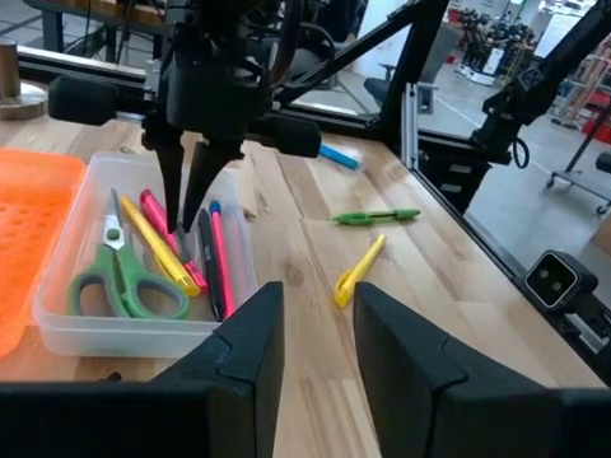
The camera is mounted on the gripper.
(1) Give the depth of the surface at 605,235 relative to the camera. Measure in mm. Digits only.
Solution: 3063
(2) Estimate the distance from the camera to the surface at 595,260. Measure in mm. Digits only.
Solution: 2876
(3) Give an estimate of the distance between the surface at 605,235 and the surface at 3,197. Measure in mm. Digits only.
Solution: 3651
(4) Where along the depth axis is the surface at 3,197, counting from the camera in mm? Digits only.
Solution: 340
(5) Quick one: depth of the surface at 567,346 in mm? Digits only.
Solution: 383
